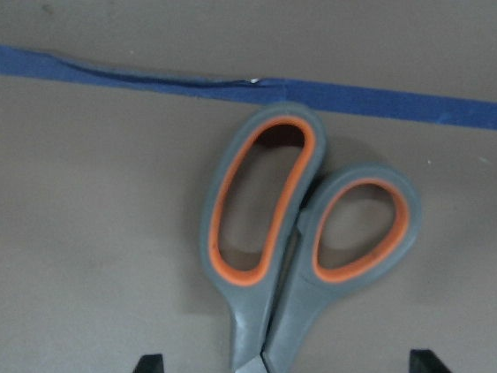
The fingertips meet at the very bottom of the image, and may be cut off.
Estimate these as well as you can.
Operator: What distance lies between the scissors seen at x=264, y=353 and the tips of the gripper? Measure in inches.
Robot: 0.3 inches
